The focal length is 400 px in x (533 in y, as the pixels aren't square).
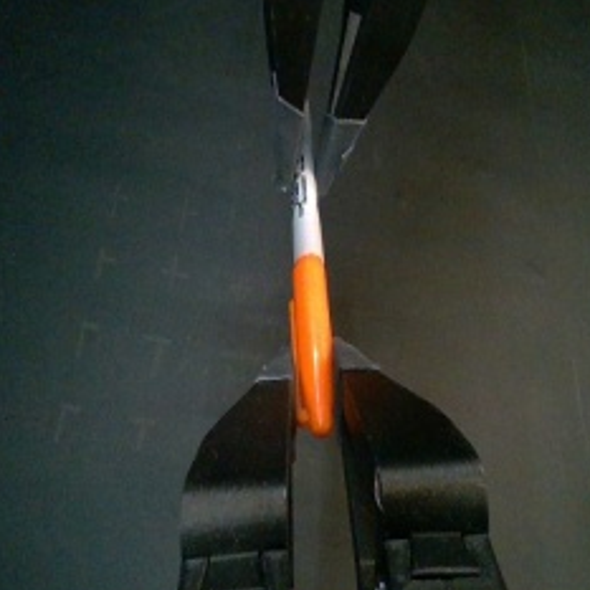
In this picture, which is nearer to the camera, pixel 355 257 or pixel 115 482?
pixel 115 482

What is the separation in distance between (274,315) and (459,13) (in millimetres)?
315

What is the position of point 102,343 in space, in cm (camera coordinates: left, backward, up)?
(12.6, -25.8, -2.4)

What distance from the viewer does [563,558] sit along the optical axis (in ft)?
0.828

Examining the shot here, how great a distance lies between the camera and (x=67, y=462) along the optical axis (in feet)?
0.770

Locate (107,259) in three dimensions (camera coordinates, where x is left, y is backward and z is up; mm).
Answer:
(130, -276, 18)

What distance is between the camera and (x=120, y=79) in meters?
0.324

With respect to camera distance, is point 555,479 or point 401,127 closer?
point 555,479

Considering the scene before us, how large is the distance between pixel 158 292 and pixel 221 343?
0.170ft

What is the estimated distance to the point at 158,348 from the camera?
0.261m

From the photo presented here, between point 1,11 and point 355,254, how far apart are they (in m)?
0.334

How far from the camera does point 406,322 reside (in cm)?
29.1

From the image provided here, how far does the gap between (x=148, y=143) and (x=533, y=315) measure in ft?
1.036

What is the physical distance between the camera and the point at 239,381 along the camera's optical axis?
261 millimetres

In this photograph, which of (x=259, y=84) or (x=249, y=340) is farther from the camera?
(x=259, y=84)

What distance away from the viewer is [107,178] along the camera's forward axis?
11.62 inches

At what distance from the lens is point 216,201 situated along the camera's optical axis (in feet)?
0.983

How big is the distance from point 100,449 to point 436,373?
22.6cm

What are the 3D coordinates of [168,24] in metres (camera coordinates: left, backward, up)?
(0.111, -0.348, 0.178)

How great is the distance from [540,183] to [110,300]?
1.176 feet

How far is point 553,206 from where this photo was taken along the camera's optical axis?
34.0 centimetres
